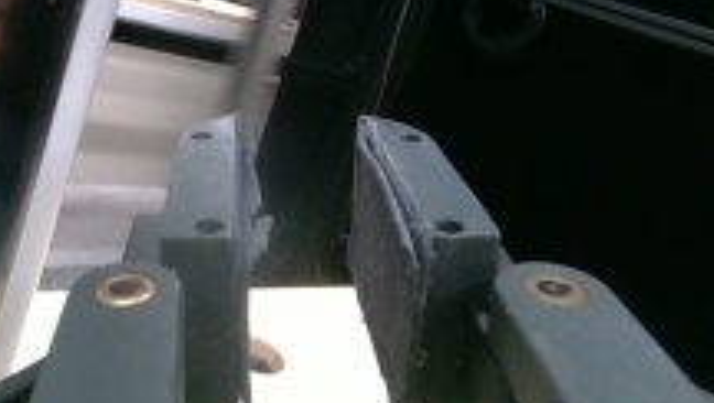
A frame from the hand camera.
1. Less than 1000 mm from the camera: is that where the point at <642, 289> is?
No.
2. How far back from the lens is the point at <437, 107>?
155.7 cm.
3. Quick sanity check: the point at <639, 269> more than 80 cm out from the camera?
Yes.
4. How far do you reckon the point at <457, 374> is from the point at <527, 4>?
142.7 cm.
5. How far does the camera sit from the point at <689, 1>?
124.2 cm.
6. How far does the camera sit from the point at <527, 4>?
141.8 cm.
